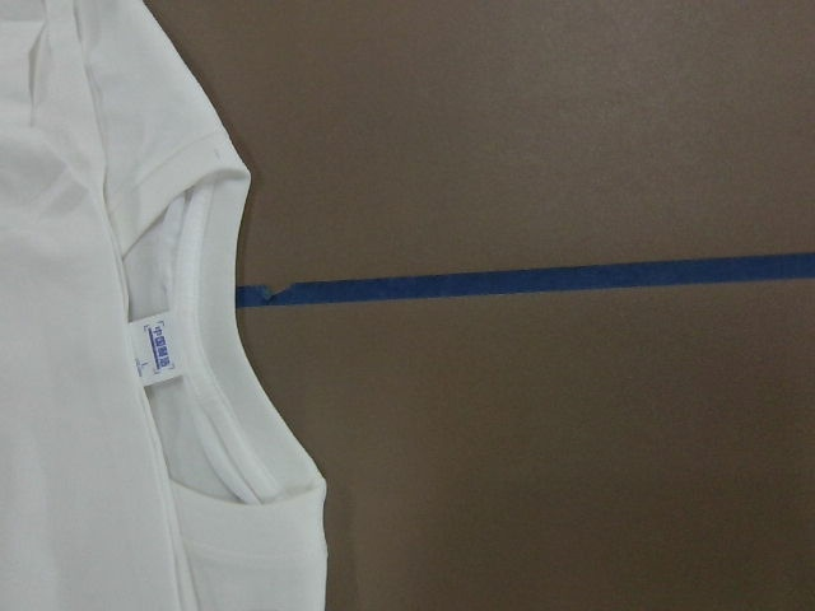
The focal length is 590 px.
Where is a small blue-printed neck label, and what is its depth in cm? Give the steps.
Pixel: (157, 350)
Opposite edges: (148, 317), (163, 379)
Apparent span = √((163 − 148)² + (379 − 317)²) = 64 px
True span ≈ 3.0 cm
Depth = focal length × true span ÷ apparent span = 590 × 3.0 ÷ 64 = 27.7 cm
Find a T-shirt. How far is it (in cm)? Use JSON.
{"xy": [159, 489], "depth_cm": 25.9}
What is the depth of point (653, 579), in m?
0.222
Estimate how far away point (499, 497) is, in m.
0.237
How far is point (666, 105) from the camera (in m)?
0.249
